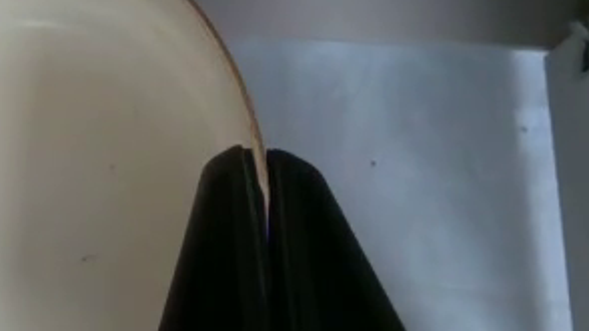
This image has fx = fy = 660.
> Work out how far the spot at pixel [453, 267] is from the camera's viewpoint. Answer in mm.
710 mm, roughly.
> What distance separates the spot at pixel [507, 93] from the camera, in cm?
Roughly 70.8 cm from the viewpoint.
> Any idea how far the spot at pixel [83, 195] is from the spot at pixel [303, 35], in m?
Just about 0.486 m.
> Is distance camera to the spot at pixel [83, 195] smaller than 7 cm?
no
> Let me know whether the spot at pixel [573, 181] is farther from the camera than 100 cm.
no
